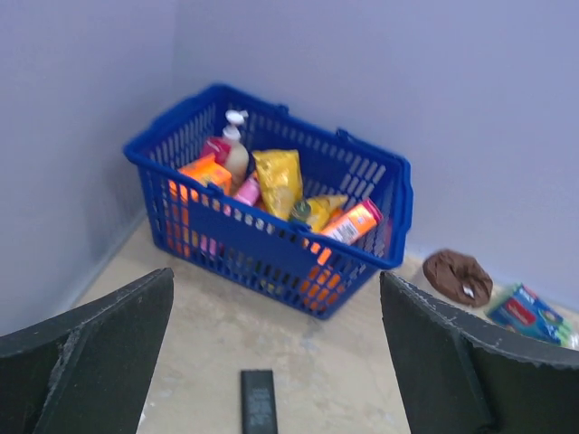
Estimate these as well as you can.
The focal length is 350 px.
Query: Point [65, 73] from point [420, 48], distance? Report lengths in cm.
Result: Point [65, 73] and point [420, 48] sit about 48.7 cm from each other.
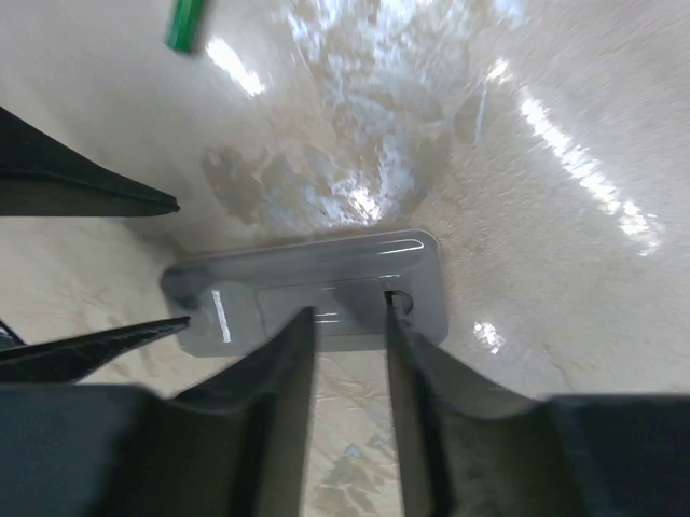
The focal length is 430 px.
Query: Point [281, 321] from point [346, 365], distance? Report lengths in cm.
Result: Point [281, 321] and point [346, 365] sit about 4.3 cm from each other.
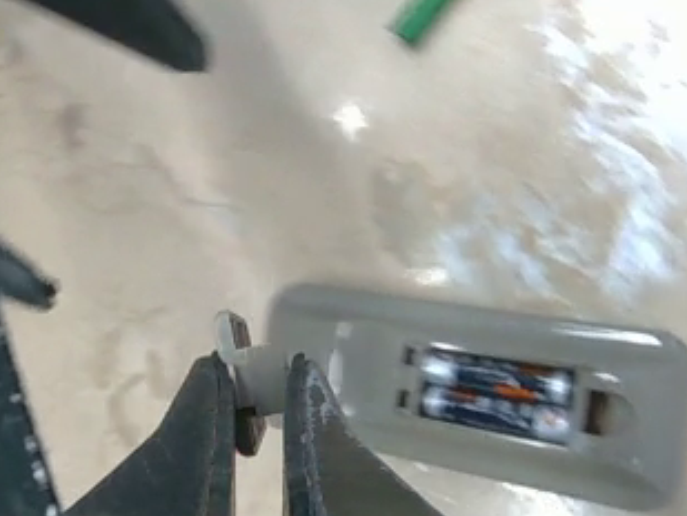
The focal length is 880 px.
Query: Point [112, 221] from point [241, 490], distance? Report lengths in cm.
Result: Point [112, 221] and point [241, 490] sit about 12.3 cm from each other.
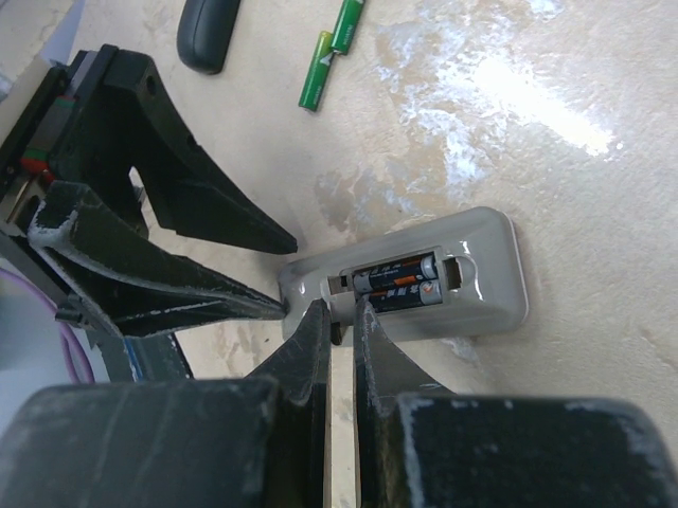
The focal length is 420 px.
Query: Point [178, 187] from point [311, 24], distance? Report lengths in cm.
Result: Point [178, 187] and point [311, 24] sit about 13.5 cm from each other.
